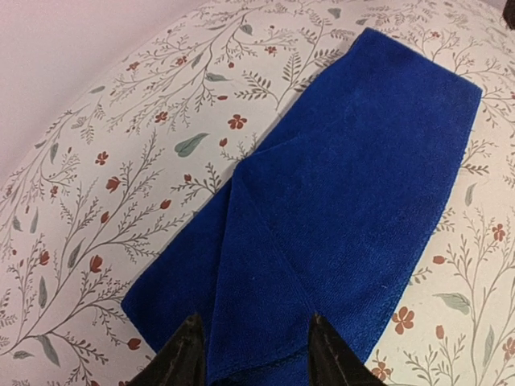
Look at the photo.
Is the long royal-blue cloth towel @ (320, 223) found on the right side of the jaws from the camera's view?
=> yes
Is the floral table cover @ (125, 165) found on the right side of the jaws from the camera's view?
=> no
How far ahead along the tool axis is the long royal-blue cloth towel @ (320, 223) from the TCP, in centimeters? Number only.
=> 8.4
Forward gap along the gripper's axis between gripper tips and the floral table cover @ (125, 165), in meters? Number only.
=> 0.160
